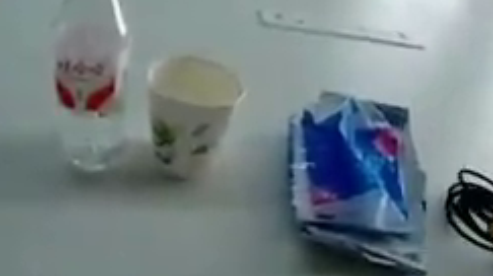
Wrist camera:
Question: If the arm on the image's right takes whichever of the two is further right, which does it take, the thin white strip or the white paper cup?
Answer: the thin white strip

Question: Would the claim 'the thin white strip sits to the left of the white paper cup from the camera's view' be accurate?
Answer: no

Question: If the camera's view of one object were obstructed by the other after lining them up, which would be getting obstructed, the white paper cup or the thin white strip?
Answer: the thin white strip

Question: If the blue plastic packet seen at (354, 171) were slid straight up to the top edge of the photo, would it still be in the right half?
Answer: yes

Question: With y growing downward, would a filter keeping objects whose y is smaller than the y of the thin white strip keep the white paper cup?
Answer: no

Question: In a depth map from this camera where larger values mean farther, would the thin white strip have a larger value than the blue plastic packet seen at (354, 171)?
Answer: yes

